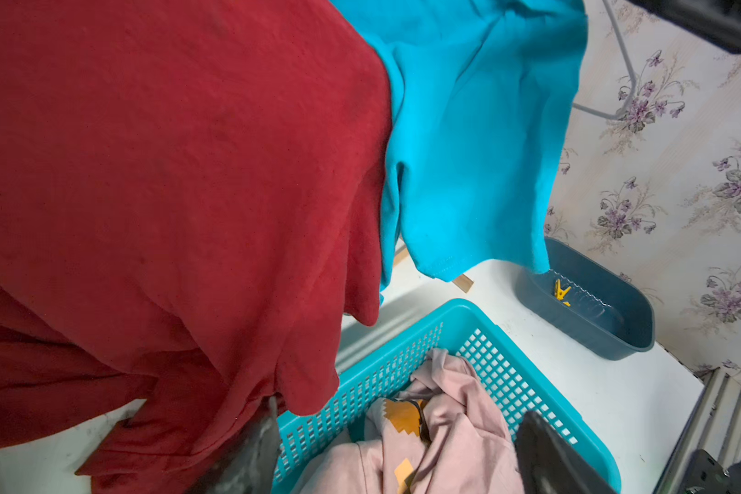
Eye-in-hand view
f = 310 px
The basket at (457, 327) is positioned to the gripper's right.
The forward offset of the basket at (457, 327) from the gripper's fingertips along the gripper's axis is twenty-nine centimetres.
